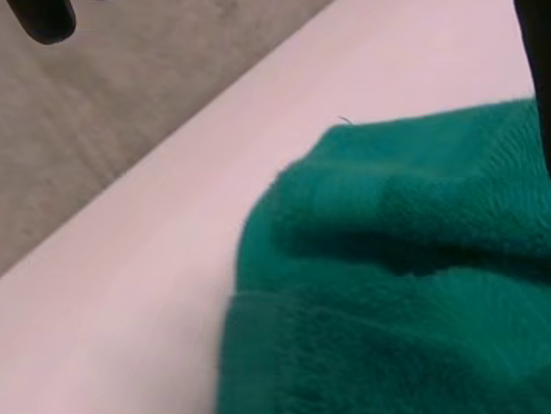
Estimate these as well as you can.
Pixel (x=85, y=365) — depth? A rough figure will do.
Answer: 31 centimetres.
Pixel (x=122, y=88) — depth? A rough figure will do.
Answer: 57 centimetres.
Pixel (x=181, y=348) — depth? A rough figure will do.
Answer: 28 centimetres.
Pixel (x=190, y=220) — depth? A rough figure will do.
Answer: 39 centimetres.
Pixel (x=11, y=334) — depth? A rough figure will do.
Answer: 40 centimetres.
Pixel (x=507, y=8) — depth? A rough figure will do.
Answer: 39 centimetres.
